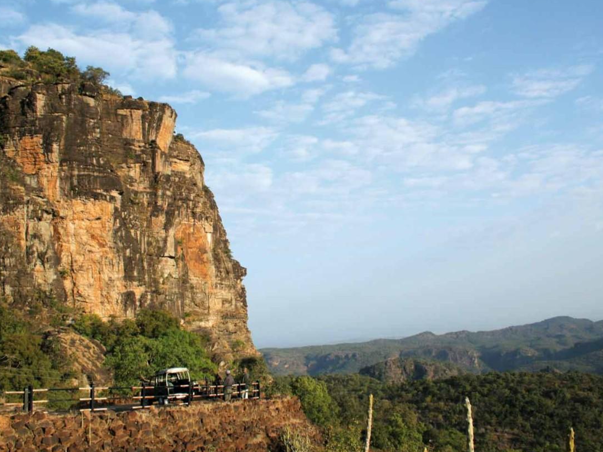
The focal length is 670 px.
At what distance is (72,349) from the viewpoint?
136ft

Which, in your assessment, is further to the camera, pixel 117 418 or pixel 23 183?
pixel 23 183

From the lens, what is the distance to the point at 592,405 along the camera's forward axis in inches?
2836

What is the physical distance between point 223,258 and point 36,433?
46.2 m

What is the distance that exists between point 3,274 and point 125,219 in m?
9.86

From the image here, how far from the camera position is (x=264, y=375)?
173ft

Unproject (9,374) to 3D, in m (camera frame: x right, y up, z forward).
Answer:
(-16.74, -8.52, 37.80)

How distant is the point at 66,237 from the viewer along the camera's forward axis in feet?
157

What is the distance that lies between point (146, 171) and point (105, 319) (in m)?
12.9

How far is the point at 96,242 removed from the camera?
162 ft

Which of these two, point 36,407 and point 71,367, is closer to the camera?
point 36,407

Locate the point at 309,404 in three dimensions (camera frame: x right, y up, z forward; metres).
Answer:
(0.56, -13.07, 49.14)

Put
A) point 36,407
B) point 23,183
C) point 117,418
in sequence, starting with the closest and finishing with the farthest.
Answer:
point 117,418, point 36,407, point 23,183

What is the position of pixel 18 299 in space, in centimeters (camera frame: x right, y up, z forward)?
(-1963, -511, 4571)

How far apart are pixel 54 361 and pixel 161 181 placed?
793 inches

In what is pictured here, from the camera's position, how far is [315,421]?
45.3 meters

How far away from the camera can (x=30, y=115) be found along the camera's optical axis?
158 feet

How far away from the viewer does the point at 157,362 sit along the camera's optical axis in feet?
149

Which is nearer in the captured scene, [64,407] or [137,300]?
[64,407]

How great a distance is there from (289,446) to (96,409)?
261 inches

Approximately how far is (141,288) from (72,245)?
6797mm

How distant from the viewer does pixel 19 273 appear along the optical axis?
46359 millimetres

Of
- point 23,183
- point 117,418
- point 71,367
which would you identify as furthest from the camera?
point 23,183
